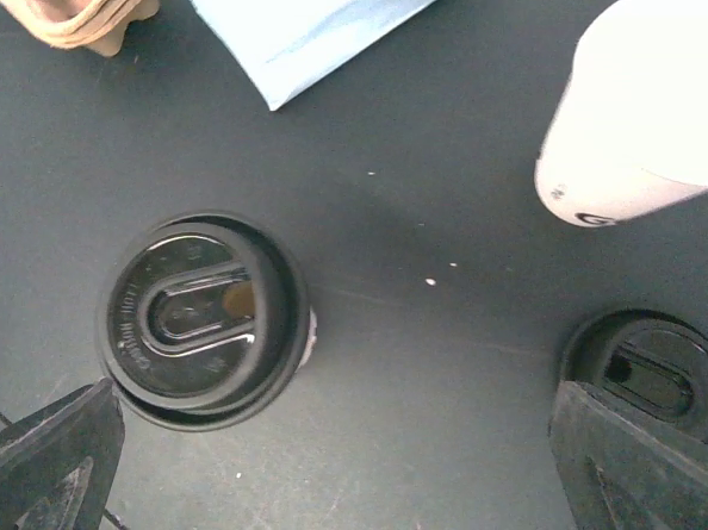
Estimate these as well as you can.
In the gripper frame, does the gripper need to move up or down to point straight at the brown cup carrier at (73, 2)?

Up

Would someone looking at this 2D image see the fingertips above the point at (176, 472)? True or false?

True

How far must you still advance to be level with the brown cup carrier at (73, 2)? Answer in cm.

32.9 cm

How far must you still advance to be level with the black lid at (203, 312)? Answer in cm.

7.7 cm

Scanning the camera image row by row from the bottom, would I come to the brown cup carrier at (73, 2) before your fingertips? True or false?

False

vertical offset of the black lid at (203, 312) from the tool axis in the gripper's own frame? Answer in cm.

Down 2.9 cm

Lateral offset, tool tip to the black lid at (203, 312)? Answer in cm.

Left 5.0 cm

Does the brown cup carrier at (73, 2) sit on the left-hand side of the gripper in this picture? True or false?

True

